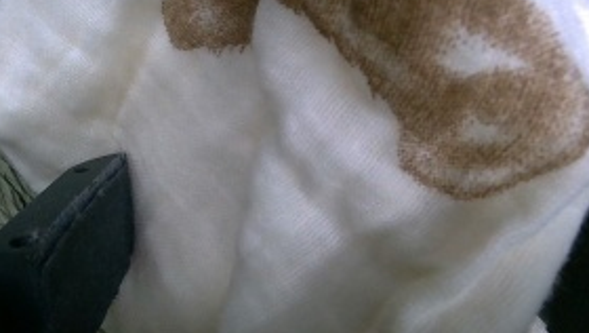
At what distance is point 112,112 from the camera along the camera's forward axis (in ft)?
0.296

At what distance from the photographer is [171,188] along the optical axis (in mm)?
90

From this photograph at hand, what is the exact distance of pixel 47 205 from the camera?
71mm

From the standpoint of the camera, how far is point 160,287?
0.091 meters

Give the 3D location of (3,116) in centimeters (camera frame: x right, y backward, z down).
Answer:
(-5.7, -8.5, -1.0)

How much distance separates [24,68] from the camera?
0.085m

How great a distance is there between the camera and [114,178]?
3.32 inches

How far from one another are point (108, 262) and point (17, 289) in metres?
0.021

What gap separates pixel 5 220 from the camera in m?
0.107

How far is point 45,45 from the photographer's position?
0.279 feet

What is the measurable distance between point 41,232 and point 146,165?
0.097 feet

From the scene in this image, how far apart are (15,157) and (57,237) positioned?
0.034 metres

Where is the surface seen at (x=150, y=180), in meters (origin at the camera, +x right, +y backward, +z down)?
(-0.029, -0.091, 0.003)

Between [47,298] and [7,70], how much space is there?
0.048 metres

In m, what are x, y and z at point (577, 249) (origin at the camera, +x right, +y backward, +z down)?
(0.046, -0.077, 0.013)

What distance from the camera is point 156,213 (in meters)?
0.091
